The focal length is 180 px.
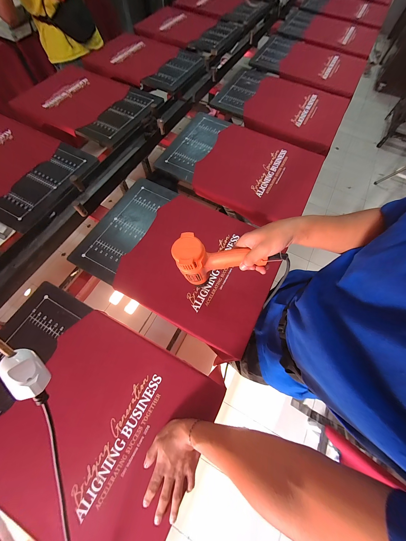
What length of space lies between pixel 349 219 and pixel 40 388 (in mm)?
591

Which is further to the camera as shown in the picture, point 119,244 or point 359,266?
point 119,244

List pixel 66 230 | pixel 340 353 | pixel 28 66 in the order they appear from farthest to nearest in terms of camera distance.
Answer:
pixel 28 66 → pixel 66 230 → pixel 340 353

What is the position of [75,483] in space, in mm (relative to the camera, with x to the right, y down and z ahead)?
(-271, 454, 394)

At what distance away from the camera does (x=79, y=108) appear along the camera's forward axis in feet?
3.03

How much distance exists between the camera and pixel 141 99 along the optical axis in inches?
36.23

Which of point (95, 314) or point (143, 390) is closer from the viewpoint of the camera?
point (143, 390)

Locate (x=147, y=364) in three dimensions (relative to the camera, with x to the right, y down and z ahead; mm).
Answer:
(-142, 241, 471)

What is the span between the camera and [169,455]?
385mm

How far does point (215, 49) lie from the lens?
1.17 metres

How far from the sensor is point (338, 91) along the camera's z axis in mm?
1035

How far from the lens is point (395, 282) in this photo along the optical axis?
20.7 centimetres

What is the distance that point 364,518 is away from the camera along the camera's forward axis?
15.7 centimetres

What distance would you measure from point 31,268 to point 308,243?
0.75 metres

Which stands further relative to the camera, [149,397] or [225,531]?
[225,531]

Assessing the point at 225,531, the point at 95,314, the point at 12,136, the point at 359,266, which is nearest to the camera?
the point at 359,266

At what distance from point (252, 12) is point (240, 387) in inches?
100.93

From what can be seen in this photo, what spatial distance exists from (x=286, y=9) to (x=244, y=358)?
8.699 feet

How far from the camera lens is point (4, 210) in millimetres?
637

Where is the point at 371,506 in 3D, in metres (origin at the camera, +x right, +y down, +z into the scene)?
(0.147, 0.205, 0.160)

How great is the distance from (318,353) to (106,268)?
0.57 meters

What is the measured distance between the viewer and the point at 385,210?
0.34m

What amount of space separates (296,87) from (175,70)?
2.229ft
